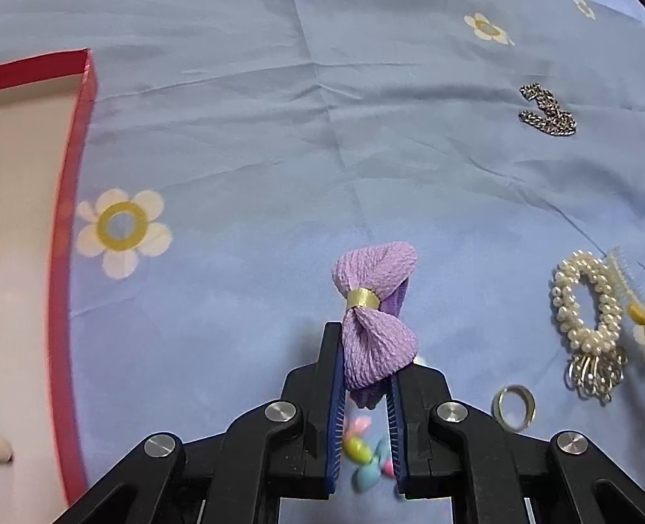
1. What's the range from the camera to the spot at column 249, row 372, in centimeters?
About 15.3 cm.
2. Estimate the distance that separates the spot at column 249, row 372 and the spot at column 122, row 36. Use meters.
About 0.224 m.
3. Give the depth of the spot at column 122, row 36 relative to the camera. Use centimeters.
About 20.7 cm.
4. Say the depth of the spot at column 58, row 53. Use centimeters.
About 16.5 cm.
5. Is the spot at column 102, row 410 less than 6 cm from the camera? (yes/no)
No.
